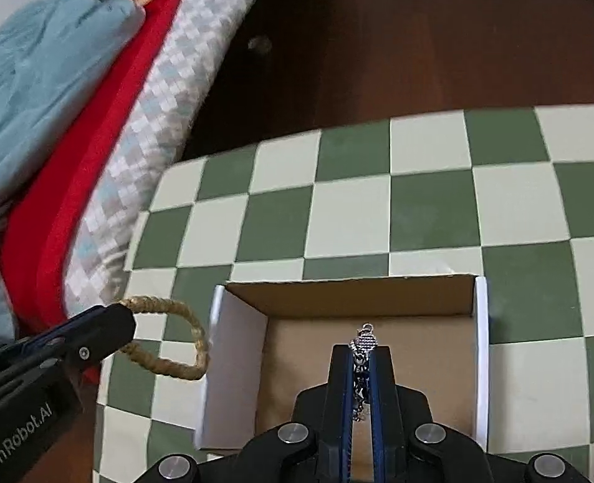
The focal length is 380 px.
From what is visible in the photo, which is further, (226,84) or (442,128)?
(226,84)

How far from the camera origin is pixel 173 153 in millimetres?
599

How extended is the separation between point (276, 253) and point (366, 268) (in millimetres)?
90

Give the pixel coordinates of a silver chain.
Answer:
(363, 344)

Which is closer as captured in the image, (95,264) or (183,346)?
(183,346)

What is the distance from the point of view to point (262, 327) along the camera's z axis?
0.32m

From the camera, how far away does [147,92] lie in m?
0.62

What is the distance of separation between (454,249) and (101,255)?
0.44 m

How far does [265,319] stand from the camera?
12.77 inches

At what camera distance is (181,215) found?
443 mm

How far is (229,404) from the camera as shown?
0.868 feet

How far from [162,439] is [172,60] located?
645 millimetres

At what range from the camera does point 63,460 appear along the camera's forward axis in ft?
2.98

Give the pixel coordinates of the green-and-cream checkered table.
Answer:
[426, 185]

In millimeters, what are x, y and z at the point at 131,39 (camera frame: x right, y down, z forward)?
(-398, -461, 740)

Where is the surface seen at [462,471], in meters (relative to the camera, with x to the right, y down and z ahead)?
(0.028, 0.042, 0.056)

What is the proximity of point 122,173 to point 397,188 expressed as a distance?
411mm

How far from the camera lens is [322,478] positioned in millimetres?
63

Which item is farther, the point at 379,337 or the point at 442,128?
the point at 442,128
